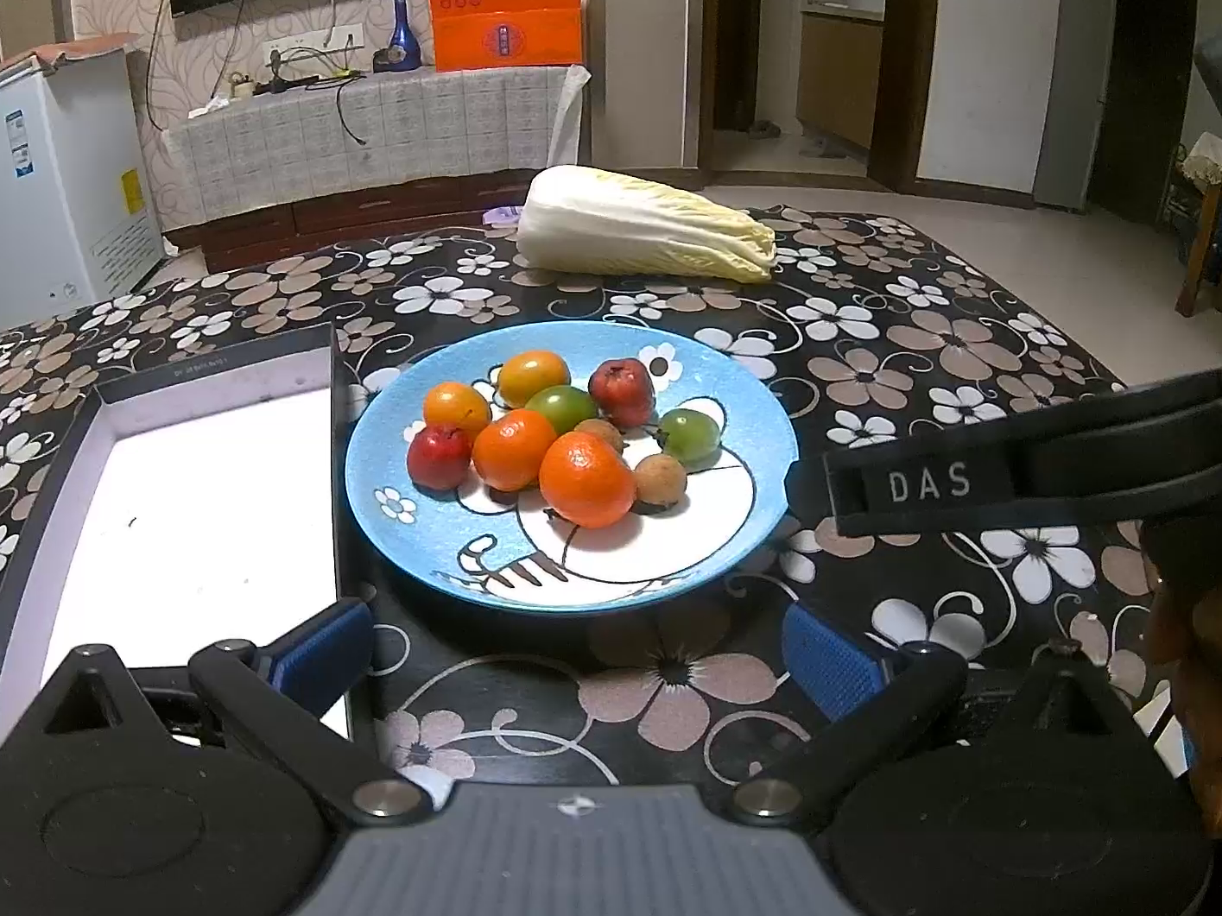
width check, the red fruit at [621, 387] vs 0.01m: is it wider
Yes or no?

yes

